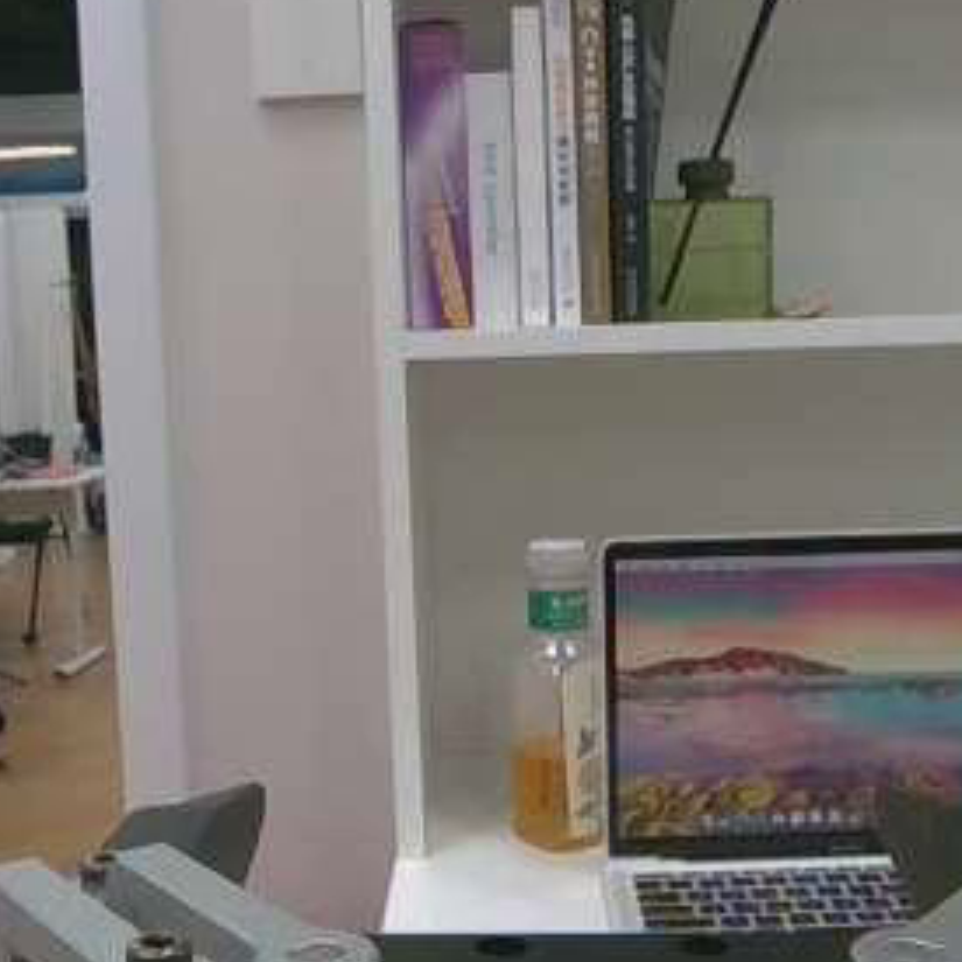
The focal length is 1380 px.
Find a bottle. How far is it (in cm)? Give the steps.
Pixel: (554, 690)
Opposite edges: (557, 540), (557, 848)
Span in the image = 848 − 540 = 308 px
Actual span ≈ 20.2 cm
Distance from the camera = focal length × actual span ÷ span in the image = 1380 × 20.2 ÷ 308 = 90.5 cm
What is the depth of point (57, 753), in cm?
370.7
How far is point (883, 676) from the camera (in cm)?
83.8
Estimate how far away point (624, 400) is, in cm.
111.1
